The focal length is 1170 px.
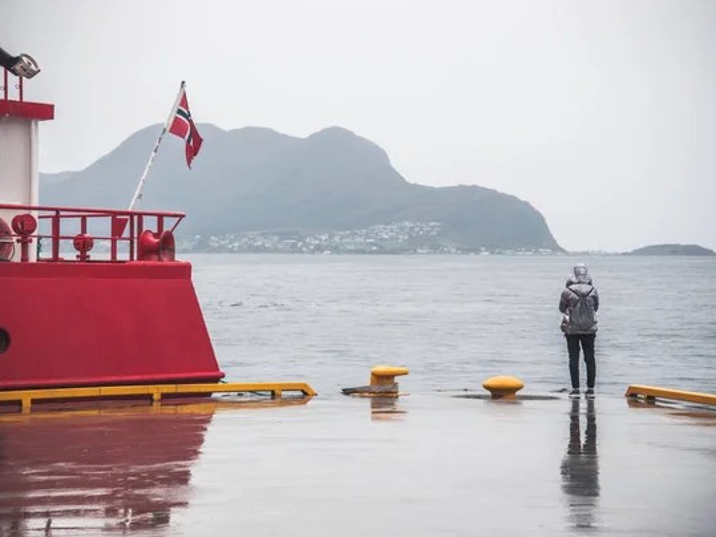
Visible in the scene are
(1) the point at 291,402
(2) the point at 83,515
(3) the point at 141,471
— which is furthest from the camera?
(1) the point at 291,402

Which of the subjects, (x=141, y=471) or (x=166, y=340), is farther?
(x=166, y=340)

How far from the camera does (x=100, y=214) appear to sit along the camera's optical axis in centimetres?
1544

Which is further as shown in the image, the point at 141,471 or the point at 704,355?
the point at 704,355

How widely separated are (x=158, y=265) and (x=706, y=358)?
124 ft

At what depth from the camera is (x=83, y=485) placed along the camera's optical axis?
9.51 m

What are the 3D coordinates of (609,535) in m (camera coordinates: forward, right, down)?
(7.93, 1.70, 1.80)

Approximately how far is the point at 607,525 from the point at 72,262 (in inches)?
365

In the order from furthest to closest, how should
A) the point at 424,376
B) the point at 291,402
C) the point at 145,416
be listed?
1. the point at 424,376
2. the point at 291,402
3. the point at 145,416

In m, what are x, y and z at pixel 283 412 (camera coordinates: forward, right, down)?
(15.30, -0.97, 1.88)

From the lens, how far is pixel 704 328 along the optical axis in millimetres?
66445

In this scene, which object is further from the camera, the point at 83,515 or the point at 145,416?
the point at 145,416

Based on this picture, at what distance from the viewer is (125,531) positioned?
312 inches

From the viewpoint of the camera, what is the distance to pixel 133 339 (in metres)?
15.7

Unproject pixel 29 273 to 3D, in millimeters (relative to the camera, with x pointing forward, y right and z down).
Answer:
(14918, -4167, 59)

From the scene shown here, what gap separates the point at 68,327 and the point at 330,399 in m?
4.10

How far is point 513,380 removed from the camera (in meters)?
17.9

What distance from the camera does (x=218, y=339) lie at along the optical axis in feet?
187

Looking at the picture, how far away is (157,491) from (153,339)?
665 centimetres

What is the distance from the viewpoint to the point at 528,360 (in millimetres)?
47762

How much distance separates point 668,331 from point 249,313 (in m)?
28.3

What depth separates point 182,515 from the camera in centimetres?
846

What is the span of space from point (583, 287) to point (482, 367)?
1055 inches
